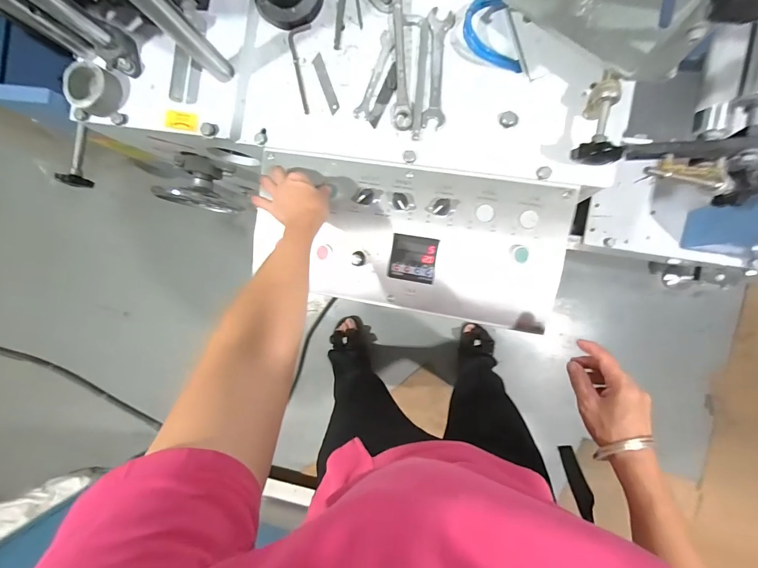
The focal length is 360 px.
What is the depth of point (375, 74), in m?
0.554
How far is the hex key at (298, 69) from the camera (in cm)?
57.8
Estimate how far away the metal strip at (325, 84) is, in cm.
57.4
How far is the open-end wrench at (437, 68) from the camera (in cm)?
54.3
